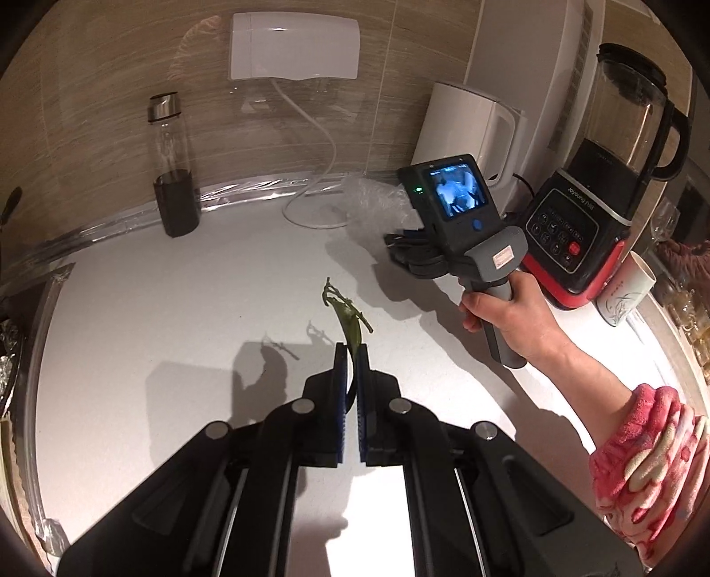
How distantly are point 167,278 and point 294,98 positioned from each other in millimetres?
324

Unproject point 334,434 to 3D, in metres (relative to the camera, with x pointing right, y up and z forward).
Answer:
(-0.004, -0.041, 0.070)

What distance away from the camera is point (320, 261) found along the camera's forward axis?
360mm

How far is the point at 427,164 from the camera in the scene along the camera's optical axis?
0.207 m

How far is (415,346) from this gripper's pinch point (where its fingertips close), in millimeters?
173

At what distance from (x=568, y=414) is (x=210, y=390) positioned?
0.409 meters

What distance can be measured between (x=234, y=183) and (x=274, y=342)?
305 millimetres

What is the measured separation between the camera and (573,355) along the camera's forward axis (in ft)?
0.562

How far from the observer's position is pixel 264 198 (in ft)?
1.484

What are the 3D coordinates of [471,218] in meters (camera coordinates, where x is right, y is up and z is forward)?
(0.104, 0.061, 0.214)

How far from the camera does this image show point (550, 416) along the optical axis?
232mm

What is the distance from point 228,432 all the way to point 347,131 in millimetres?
486

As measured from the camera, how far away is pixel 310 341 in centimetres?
27.4

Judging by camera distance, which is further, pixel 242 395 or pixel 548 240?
pixel 548 240

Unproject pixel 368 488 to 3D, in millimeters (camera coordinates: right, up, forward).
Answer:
(15, -163, 179)

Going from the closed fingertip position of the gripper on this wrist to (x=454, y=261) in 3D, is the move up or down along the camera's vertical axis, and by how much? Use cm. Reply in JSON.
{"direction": "up", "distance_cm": 5.8}

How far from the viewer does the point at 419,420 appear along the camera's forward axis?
0.233 ft

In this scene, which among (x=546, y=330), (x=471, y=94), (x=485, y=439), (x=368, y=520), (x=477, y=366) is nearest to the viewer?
(x=485, y=439)

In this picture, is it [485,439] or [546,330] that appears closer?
[485,439]

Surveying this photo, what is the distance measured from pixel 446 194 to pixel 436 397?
7.48 inches

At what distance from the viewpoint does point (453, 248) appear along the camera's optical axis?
0.211 metres

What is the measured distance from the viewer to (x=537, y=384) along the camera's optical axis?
264 millimetres

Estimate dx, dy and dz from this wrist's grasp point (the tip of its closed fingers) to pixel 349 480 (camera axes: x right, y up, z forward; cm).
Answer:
(0.0, -12.2, 5.3)

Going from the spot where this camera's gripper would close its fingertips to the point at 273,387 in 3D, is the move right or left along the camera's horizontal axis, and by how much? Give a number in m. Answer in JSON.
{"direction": "left", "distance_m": 0.070}

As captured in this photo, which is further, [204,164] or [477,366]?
[204,164]

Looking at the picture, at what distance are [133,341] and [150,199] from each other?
0.854ft

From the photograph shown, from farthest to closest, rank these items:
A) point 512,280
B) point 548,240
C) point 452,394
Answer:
point 548,240 > point 452,394 > point 512,280
